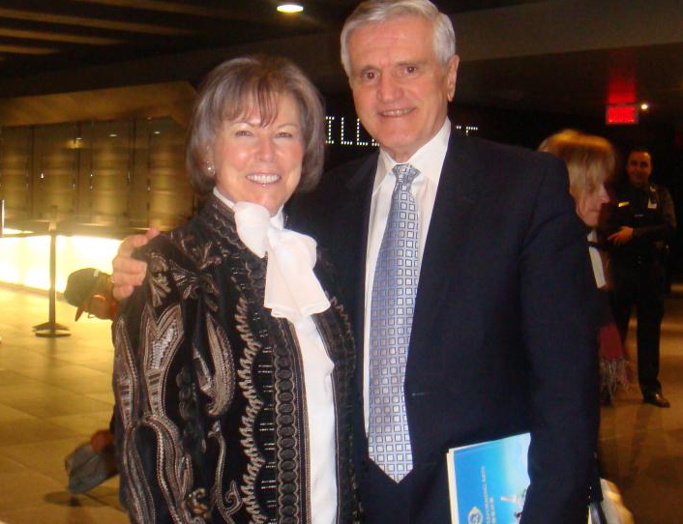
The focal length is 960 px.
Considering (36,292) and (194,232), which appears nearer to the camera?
(194,232)

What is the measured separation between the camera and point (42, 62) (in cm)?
1234

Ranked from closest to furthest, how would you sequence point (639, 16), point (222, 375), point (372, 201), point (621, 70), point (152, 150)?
point (222, 375) → point (372, 201) → point (639, 16) → point (621, 70) → point (152, 150)

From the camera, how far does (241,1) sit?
7993 mm

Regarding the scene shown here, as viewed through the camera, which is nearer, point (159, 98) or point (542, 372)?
point (542, 372)

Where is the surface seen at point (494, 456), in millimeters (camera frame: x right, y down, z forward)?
(296, 376, 1844)

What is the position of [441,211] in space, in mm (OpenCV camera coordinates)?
(209, -106, 1994)

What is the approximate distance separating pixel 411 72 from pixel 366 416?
2.57ft

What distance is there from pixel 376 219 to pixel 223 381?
1.92 ft

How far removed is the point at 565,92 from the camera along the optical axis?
39.0 ft

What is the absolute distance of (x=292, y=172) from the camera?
201 centimetres

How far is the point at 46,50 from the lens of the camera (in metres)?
11.2

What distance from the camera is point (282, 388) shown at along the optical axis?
181 cm

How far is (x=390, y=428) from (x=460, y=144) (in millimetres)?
639

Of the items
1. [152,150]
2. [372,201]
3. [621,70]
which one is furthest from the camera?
[152,150]

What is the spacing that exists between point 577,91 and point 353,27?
33.2 ft

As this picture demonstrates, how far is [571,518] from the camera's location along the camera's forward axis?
72.9 inches

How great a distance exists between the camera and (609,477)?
5.35 metres

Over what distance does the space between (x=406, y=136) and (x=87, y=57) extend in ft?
33.9

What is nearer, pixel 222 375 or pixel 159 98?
pixel 222 375

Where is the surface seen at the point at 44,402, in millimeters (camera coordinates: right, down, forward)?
(-2181, 1032, 7014)

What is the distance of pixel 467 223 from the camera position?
1.97 meters

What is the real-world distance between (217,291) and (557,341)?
0.66 meters
